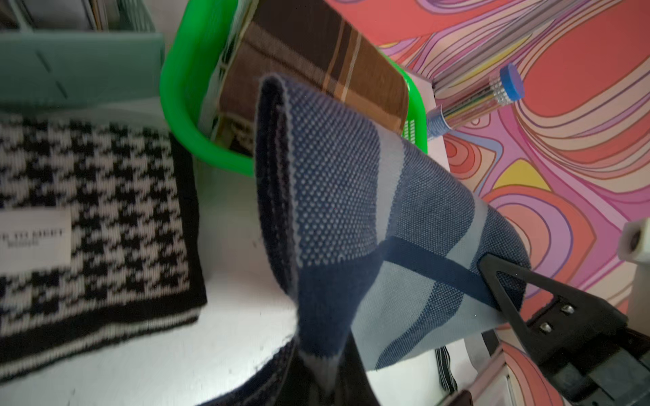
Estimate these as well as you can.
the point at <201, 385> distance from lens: 241 mm
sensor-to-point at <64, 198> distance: 177 mm
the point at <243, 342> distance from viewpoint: 271 mm
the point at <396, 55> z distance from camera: 605 mm
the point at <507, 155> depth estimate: 591 mm
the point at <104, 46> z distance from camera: 185 mm
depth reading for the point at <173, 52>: 198 mm
